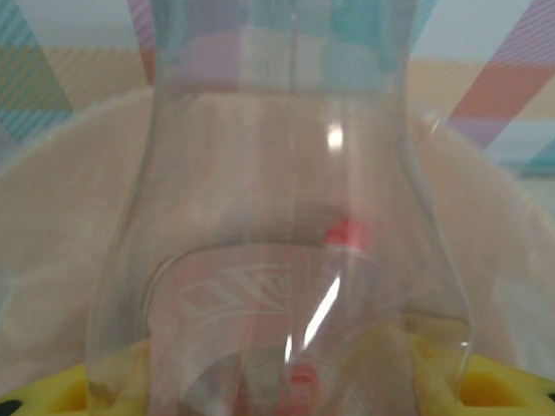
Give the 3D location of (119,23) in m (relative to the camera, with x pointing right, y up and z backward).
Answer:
(-0.137, 0.161, -0.340)

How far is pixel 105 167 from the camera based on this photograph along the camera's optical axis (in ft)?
0.662

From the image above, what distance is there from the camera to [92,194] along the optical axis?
209mm

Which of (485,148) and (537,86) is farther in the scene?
(485,148)

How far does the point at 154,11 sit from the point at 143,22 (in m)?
0.016

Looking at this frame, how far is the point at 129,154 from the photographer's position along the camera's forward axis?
0.205m

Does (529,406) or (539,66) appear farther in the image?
(539,66)

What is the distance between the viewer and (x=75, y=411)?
6.0 cm

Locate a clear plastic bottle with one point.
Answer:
(285, 164)

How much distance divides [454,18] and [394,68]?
0.227 ft

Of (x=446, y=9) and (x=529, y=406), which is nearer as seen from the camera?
(x=529, y=406)

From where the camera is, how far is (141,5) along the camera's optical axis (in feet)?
1.067

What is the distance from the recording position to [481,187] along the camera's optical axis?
0.588ft

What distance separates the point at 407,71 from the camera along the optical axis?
40.8 centimetres

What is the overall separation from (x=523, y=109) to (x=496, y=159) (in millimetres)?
110

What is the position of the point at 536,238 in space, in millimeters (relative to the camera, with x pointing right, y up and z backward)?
(111, -13, -167)

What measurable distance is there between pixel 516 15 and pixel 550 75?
0.113 m

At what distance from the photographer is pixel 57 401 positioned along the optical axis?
0.204 feet
